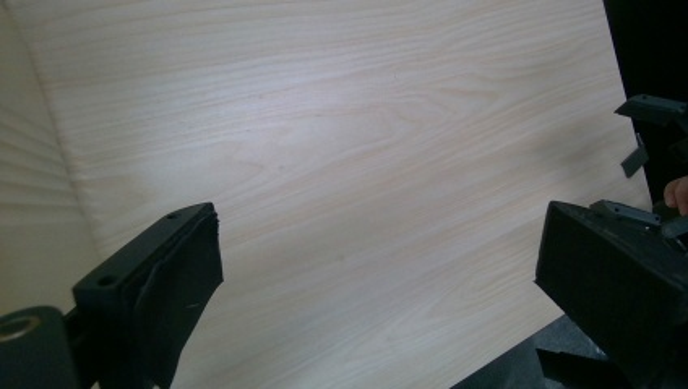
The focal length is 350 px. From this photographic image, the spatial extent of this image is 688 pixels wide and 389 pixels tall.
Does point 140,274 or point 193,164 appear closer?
point 140,274

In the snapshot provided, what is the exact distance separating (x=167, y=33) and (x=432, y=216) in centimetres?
25.0

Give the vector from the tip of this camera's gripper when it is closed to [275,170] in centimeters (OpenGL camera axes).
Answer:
(-6.2, 2.5, -15.1)

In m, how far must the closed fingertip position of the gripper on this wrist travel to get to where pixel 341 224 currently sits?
0.17

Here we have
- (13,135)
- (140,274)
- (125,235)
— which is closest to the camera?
(140,274)

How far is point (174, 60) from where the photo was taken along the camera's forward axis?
24.2 cm

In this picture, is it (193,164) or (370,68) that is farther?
(370,68)

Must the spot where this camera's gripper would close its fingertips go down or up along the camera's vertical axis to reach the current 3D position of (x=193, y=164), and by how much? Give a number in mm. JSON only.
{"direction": "up", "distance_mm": 29}

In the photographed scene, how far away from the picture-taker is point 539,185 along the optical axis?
0.36m

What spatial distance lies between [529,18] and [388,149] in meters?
0.22

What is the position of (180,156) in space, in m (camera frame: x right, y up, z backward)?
(-0.113, 0.027, -0.242)

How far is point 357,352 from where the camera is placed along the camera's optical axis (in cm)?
28.5

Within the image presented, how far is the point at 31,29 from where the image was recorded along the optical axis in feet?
0.71

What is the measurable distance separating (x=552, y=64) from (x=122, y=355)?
0.44 metres

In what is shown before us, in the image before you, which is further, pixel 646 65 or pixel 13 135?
pixel 646 65

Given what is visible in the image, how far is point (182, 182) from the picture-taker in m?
0.24

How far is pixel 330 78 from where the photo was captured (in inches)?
11.11

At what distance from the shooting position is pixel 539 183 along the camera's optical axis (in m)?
0.36

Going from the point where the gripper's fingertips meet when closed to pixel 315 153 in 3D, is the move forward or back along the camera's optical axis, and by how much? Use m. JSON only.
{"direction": "forward", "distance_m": 0.163}

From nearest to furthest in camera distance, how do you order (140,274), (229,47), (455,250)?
1. (140,274)
2. (229,47)
3. (455,250)

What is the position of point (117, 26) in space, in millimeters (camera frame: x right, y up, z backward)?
(-150, 111, -231)

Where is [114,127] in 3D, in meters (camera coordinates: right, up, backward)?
(-0.150, 0.044, -0.229)

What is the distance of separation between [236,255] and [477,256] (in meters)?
0.22

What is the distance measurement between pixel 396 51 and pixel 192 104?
174 millimetres

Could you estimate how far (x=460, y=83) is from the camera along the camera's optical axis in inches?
12.90

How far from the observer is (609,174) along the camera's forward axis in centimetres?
39.8

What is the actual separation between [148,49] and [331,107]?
0.13 meters
